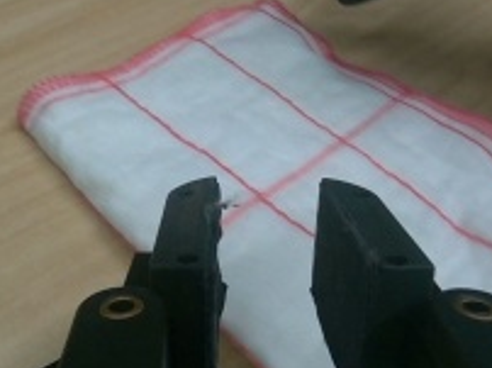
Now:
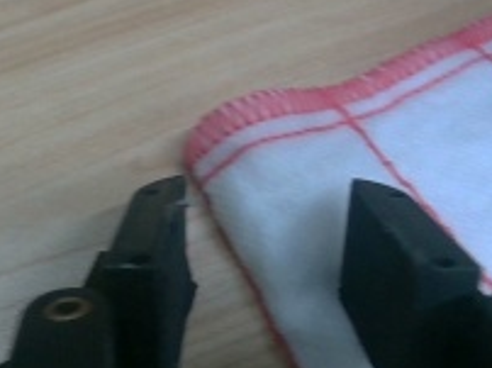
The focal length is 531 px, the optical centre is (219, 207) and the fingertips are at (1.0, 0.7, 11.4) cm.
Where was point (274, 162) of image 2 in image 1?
[66, 111]
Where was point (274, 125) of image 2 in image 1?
[63, 91]
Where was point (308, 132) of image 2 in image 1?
[84, 93]
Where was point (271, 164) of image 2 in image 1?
[65, 112]
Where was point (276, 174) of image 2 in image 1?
[71, 118]
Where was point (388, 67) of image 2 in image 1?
[138, 55]
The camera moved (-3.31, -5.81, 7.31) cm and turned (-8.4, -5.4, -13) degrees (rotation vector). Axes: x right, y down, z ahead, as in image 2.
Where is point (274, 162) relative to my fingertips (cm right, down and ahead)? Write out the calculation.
In image 1: (66, 111)
Lens distortion: small
Corrected for the turn = (66, 111) rotated by (8.4, 5.4, 13) degrees = (148, 4)
Parallax in y = 4 - 162 = -158 px
Pixels from centre = 4 - 207 = -203 px
Depth = (focal length * move down - pixels from centre * move ahead) / parallax = (531 * (-5.81) - (-203) * 7.31) / (-158) = (-3085.11 - (-1483.93)) / (-158) = -1601.18 / (-158) = 10.1 cm
Right of the camera = (x - centre x) * depth / focal length = (274 - 219) * 10.1 / 531 = 1.0 cm
Down from the camera = (y - centre y) * depth / focal length = (162 - 207) * 10.1 / 531 = -0.9 cm
Offset = (right, down, depth) - fingertips = (1.0, -0.9, 10.1) - (1.0, 0.7, 11.4) = (0.0, -1.6, -1.3) cm
Is that point where the fingertips would close? no
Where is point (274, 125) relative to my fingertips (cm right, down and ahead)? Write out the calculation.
In image 1: (63, 91)
Lens distortion: small
Corrected for the turn = (63, 91) rotated by (8.4, 5.4, 13) degrees = (149, -18)
Parallax in y = -18 - 125 = -143 px
Pixels from centre = -18 - 207 = -225 px
Depth = (focal length * move down - pixels from centre * move ahead) / parallax = (531 * (-5.81) - (-225) * 7.31) / (-143) = (-3085.11 - (-1644.75)) / (-143) = -1440.36 / (-143) = 10.1 cm
Right of the camera = (x - centre x) * depth / focal length = (274 - 219) * 10.1 / 531 = 1.0 cm
Down from the camera = (y - centre y) * depth / focal length = (125 - 207) * 10.1 / 531 = -1.6 cm
Offset = (right, down, depth) - fingertips = (1.0, -1.6, 10.1) - (1.0, 0.7, 11.4) = (0.0, -2.3, -1.3) cm
Is that point where the fingertips would close? no
